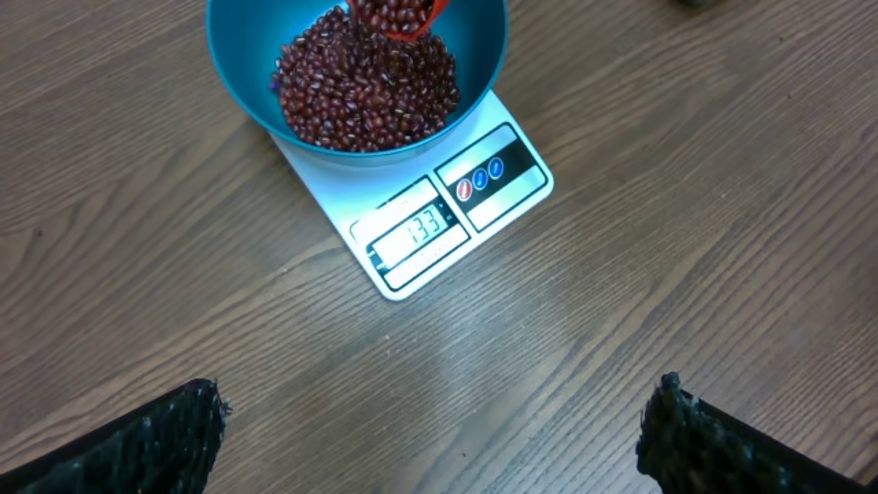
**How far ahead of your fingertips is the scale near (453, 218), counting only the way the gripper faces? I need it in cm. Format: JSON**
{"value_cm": 22.4}

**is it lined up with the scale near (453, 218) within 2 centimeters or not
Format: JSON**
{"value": false}

